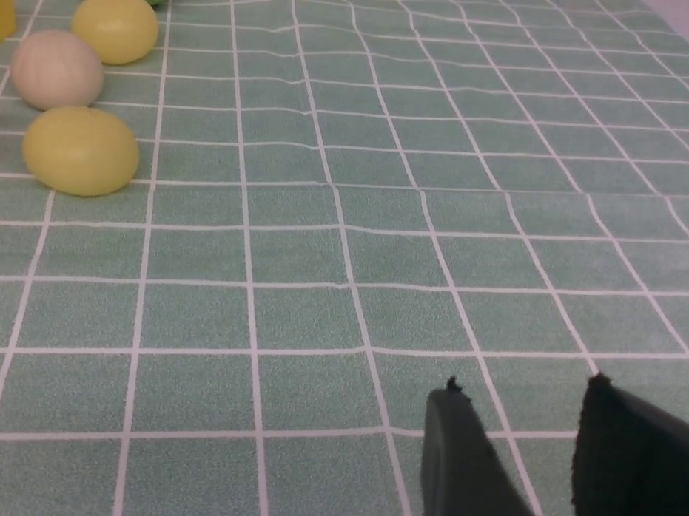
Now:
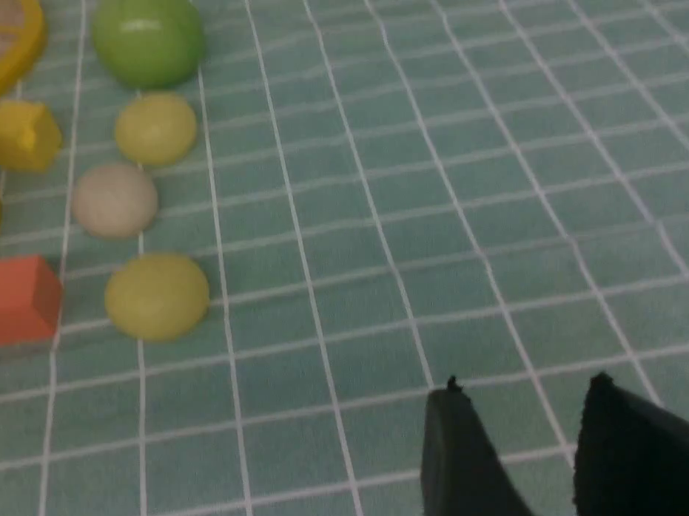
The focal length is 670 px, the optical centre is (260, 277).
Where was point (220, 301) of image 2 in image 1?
[147, 181]
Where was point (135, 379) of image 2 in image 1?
[37, 227]
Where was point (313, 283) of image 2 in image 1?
[248, 183]
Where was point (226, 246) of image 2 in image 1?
[164, 140]
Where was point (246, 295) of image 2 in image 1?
[175, 182]
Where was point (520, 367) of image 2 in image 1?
[442, 282]
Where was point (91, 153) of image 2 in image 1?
hidden
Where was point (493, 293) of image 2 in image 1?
[425, 220]
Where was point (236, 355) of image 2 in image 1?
[153, 226]
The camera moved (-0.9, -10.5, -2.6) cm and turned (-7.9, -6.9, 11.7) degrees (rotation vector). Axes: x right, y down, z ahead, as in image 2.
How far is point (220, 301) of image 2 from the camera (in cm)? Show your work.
Same point in image 1: (147, 181)
Lens distortion: small
With the camera's turn undone = (147, 181) rotated by (7.9, 6.9, -11.7) degrees = (200, 104)
Shift in y = 104 - 301 = -197 px
Pixels from centre = 104 - 277 = -173 px
Depth = (focal length * move down - pixels from centre * move ahead) / shift = (670 * (-10.5) - (-173) * (-2.6)) / (-197) = (-7035 - 449.8) / (-197) = -7484.8 / (-197) = 38.0 cm
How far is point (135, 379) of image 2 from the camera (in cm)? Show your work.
Same point in image 1: (37, 227)
Lens distortion: small
With the camera's turn undone = (37, 227) rotated by (7.9, 6.9, -11.7) degrees = (106, 174)
Shift in y = 174 - 379 = -205 px
Pixels from centre = 174 - 277 = -103 px
Depth = (focal length * move down - pixels from centre * move ahead) / shift = (670 * (-10.5) - (-103) * (-2.6)) / (-205) = (-7035 - 267.8) / (-205) = -7302.8 / (-205) = 35.6 cm
